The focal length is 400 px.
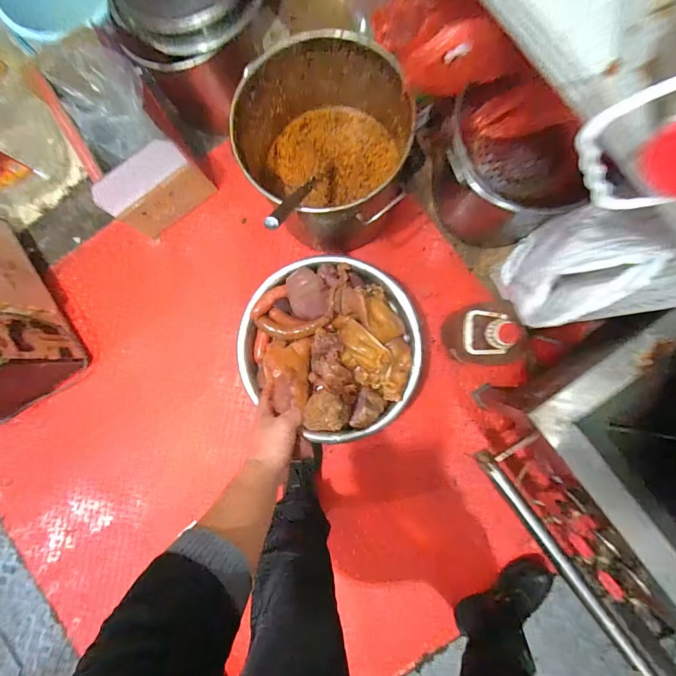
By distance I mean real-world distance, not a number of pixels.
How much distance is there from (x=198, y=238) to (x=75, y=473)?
2.539 ft

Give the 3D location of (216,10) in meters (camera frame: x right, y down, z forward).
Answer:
(-0.242, -0.651, 0.787)

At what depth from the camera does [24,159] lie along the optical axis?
1116mm

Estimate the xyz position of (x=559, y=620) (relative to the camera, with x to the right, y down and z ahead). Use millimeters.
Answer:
(578, 735, 1032)

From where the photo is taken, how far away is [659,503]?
671 mm

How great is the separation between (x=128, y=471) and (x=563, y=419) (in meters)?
1.149

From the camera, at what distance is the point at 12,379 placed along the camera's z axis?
1.057 m

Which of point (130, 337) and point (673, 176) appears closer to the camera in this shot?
point (673, 176)

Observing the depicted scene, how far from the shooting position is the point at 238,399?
115.4 centimetres

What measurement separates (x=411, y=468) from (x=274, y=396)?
1.459 ft

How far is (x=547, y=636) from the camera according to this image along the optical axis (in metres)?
1.032

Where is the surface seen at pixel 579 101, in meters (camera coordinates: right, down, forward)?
(0.298, -0.293, 0.490)

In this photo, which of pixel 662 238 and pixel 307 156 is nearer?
pixel 662 238

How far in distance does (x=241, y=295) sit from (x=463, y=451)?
2.494 feet

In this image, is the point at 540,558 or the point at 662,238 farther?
the point at 540,558

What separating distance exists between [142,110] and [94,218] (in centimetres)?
50.7

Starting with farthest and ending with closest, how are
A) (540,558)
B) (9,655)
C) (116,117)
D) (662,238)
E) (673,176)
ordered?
(9,655)
(540,558)
(116,117)
(662,238)
(673,176)

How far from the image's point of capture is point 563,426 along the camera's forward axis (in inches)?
26.96

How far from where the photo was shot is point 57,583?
1.150 m

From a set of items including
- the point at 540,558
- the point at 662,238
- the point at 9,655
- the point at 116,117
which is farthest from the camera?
the point at 9,655

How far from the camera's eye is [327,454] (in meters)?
1.110

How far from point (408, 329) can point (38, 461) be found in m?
1.117

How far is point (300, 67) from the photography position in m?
0.826
